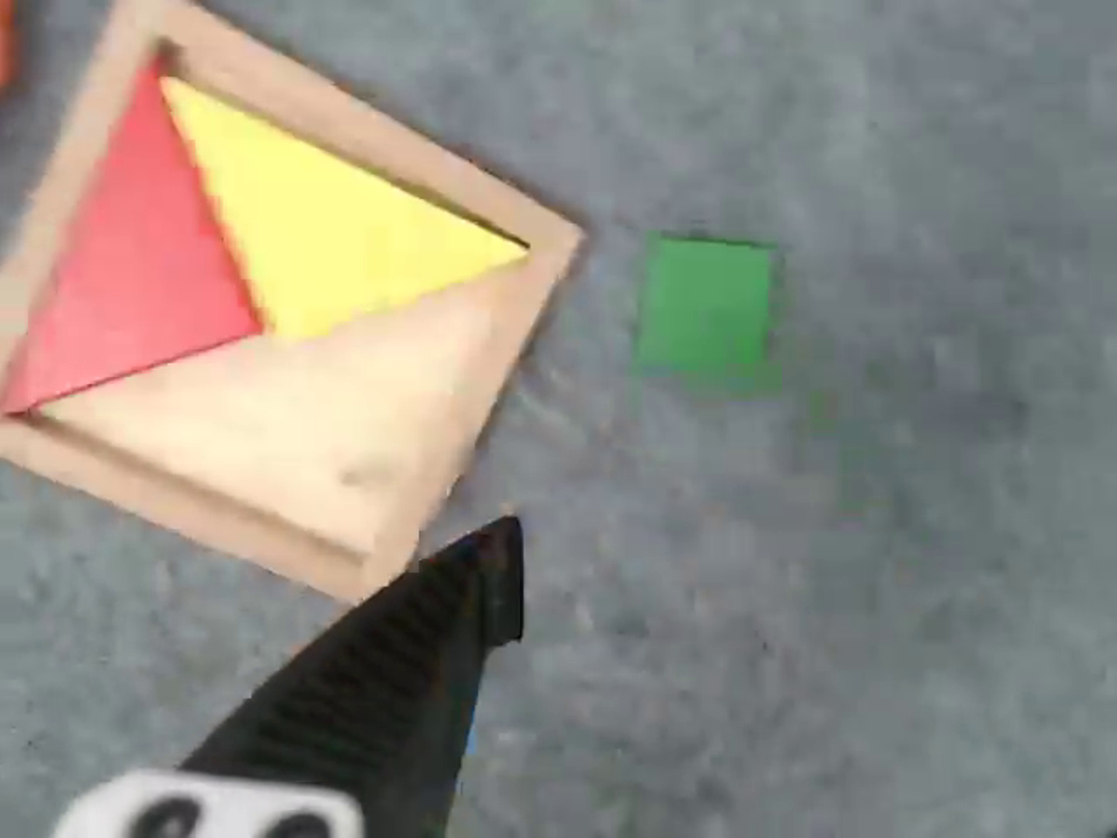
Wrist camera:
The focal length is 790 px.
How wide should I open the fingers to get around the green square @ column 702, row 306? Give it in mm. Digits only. 40
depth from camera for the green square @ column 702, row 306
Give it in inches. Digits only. 8.8
